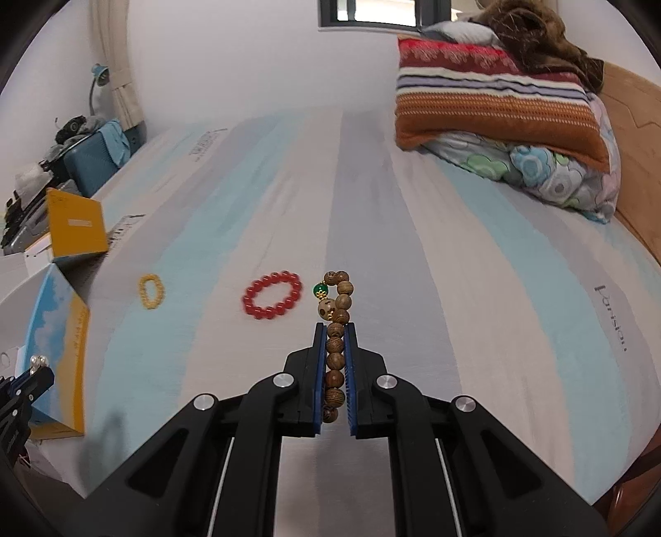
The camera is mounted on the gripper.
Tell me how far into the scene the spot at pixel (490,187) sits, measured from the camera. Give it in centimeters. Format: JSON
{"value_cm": 56.3}
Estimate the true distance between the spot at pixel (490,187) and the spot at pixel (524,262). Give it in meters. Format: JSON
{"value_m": 0.313}
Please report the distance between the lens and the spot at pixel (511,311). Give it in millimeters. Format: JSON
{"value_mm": 281}
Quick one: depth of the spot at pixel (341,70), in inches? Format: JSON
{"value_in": 32.4}
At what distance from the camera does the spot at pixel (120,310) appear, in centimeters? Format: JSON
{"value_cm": 28.7}
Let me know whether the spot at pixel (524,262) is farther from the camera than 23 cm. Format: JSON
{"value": true}
